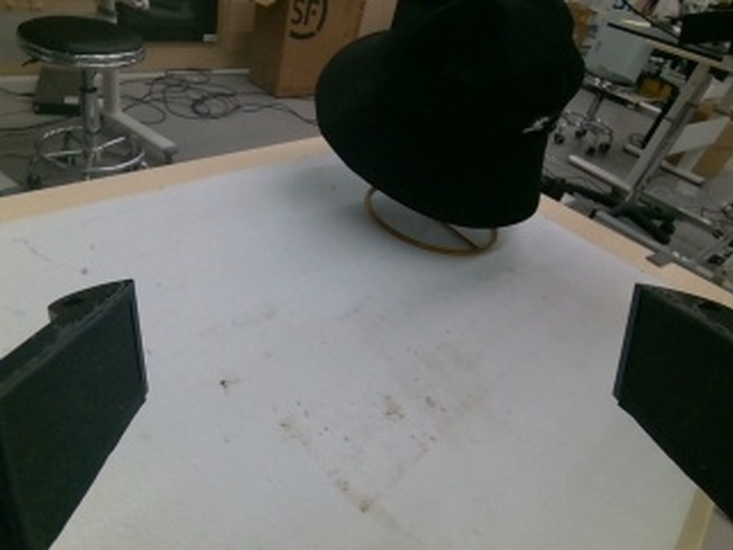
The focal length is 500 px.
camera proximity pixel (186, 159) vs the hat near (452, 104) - The hat near (452, 104).
